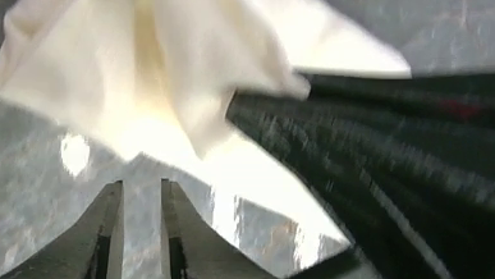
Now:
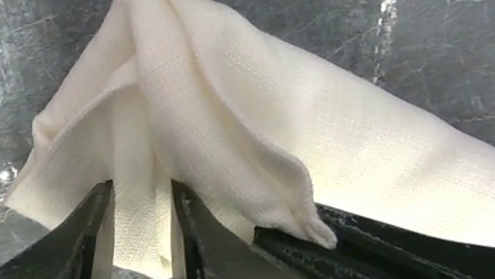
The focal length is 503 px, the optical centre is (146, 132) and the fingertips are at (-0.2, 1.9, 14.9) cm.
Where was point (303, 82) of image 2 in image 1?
out of view
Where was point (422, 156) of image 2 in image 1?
[319, 31]
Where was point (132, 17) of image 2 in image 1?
out of view
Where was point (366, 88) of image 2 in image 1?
out of view
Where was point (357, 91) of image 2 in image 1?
out of view
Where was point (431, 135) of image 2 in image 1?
[322, 13]
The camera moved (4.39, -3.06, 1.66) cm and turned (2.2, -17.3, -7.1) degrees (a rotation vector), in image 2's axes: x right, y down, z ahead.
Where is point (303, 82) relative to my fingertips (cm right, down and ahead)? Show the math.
Same point in image 1: out of view, so can't triangulate
Estimated depth ≈ 14.5 cm
Right of the camera = (x − centre x) × depth / focal length = (303 − 146) × 14.5 / 503 = 4.5 cm
Down from the camera = (y − centre y) × depth / focal length = (82 − 132) × 14.5 / 503 = -1.4 cm
From the fingertips = (right, down, depth) − fingertips = (4.5, -1.4, 14.5) − (-0.2, 1.9, 14.9) = (4.7, -3.3, -0.4) cm
Between the fingers? no
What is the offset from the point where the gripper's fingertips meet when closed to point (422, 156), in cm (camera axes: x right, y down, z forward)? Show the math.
Same point in image 1: (319, 31)
Lens distortion: small
Corrected for the turn = (319, 31) rotated by (-2.2, 17.3, 7.1) degrees = (526, 71)
Shift in x = 526 − 422 = 104 px
Pixels from centre = 526 − 146 = 380 px
Depth = (focal length × move right − pixels from centre × move ahead) / shift = (503 × 4.39 − 380 × 1.66) / 104 = (2208.17 − 630.8) / 104 = 1577.37 / 104 = 15.2 cm
Right of the camera = (x − centre x) × depth / focal length = (422 − 146) × 15.2 / 503 = 8.3 cm
Down from the camera = (y − centre y) × depth / focal length = (156 − 132) × 15.2 / 503 = 0.7 cm
From the fingertips = (right, down, depth) − fingertips = (8.3, 0.7, 15.2) − (-0.2, 1.9, 14.9) = (8.5, -1.2, 0.3) cm
Between the fingers? no
